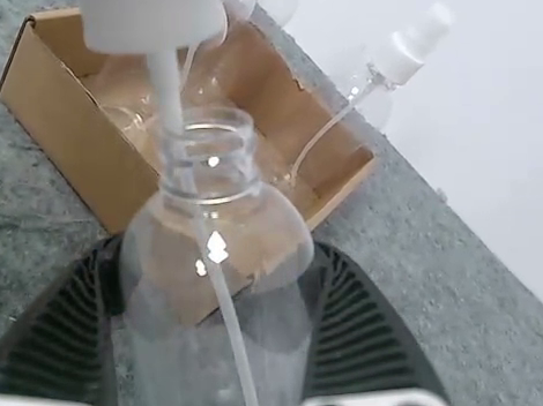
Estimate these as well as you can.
[request] If a lamp at the camera lit two equally pale objects, which would get less light, the white cap at (x=399, y=60) or the bottle at (x=252, y=237)?
[reply] the white cap
[request] When the white cap at (x=399, y=60) and the bottle at (x=252, y=237) are slid together sideways, which edge of the white cap at (x=399, y=60) makes contact, left or right?
[reply] left
[request] Suppose a calibration error shifted a marker from the bottle at (x=252, y=237) to the white cap at (x=399, y=60). In which direction is the shift, right or left?
[reply] right
[request] Imagine walking toward the camera from a point far beyond both objects along its line of sight. Which would you reach first, the bottle at (x=252, y=237) or the white cap at (x=399, y=60)?
[reply] the white cap
[request] If this photo were rotated 180 degrees, would the box at (x=113, y=175) end up right of centre?
[reply] yes
